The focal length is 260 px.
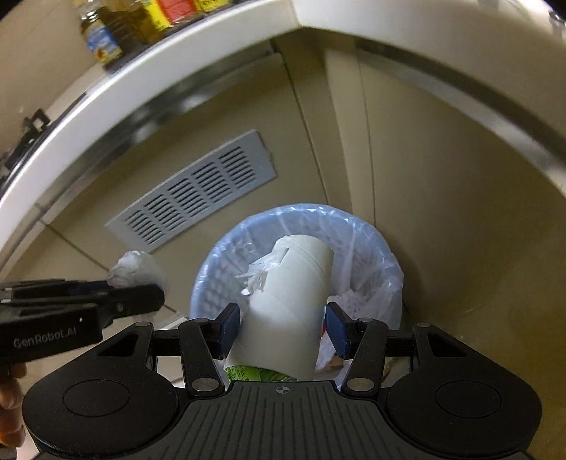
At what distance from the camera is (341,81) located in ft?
0.793

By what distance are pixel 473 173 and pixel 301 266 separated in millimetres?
133

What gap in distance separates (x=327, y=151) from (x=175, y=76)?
22.7 cm

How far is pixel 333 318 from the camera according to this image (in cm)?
11.8

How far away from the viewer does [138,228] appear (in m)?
0.315

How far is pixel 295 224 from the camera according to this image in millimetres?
349

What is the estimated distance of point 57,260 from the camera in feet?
0.912

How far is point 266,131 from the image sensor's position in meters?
0.291

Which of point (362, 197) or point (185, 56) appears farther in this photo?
point (362, 197)

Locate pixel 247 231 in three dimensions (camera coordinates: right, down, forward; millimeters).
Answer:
(-45, -19, 349)

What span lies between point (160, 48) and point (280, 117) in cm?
16.0

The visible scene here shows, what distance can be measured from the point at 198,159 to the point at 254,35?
0.153m

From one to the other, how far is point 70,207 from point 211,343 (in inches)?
11.24

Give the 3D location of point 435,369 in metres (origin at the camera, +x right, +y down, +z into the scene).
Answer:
(0.042, 0.034, 0.057)

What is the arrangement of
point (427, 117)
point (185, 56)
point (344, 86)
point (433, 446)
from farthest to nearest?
point (344, 86) → point (185, 56) → point (427, 117) → point (433, 446)

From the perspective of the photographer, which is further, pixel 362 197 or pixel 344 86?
pixel 362 197

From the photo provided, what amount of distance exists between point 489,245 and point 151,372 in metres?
0.216

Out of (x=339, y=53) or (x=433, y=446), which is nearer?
(x=433, y=446)

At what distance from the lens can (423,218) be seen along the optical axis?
23.9cm

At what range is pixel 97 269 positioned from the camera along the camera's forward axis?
1.075 feet

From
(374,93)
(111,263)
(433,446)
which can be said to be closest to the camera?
(433,446)

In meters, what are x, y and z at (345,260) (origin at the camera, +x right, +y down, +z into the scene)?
(0.086, 0.021, 0.349)

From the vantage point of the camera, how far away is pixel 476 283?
18.9 cm
